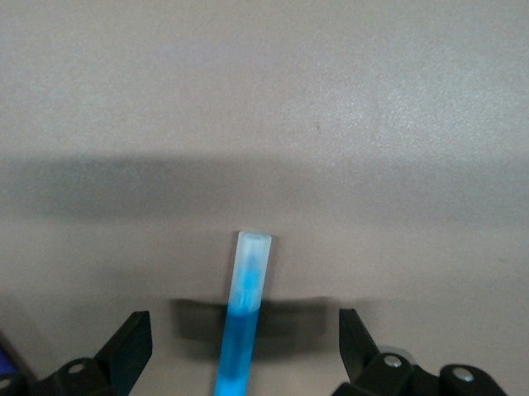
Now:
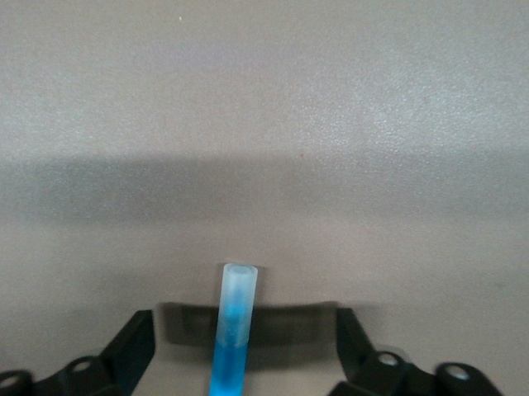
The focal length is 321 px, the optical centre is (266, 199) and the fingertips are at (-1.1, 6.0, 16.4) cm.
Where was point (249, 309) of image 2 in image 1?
[262, 276]
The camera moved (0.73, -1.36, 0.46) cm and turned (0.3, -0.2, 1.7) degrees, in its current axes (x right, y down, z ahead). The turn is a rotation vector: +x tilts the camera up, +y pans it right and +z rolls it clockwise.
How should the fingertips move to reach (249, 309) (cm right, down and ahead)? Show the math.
Match in image 1: (262, 276)
Lens distortion: small
Corrected for the turn = (262, 276) rotated by (-0.3, 0.2, -1.7) degrees = (265, 278)
Disparity in y = 278 - 309 = -31 px
Pixels from centre = 278 - 199 = 79 px
Depth = (focal length · move down - pixels from centre · move ahead) / disparity = (321 · (-1.36) - 79 · 0.46) / (-31) = (-436.56 - 36.34) / (-31) = -472.9 / (-31) = 15.3 cm
Right of the camera = (x - centre x) · depth / focal length = (249 - 266) · 15.3 / 321 = -0.8 cm
Down from the camera = (y - centre y) · depth / focal length = (309 - 199) · 15.3 / 321 = 5.2 cm
Offset = (right, down, depth) - fingertips = (-0.8, 5.2, 15.3) - (-1.1, 6.0, 16.4) = (0.3, -0.8, -1.1) cm
Would closing now pinch that exact spot? yes
